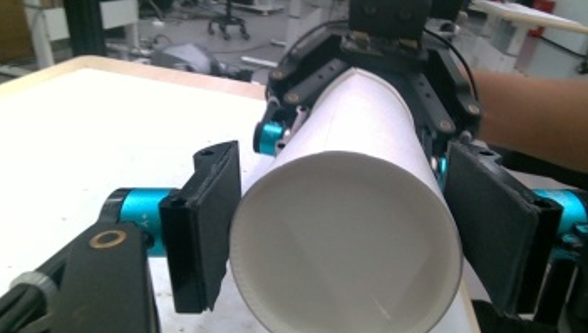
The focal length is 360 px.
Checking: how far is the spot at pixel (535, 240) from my camera right now? I need it in centimetres. Number only. 7.0
What is the depth value of the spot at pixel (41, 64)? I need it in centimetres. Number only. 196.3
which one is more distant the spot at pixel (46, 5) or the spot at pixel (496, 79) spot at pixel (46, 5)
Give me the depth of the spot at pixel (180, 138). I need it in centimetres. Number only. 41.4
How far does the camera sit from the spot at pixel (500, 129)? I need it in centimetres. Number only. 31.0
Find the distance between the spot at pixel (30, 173) and the camera. I need it in centimetres. Number only. 32.7
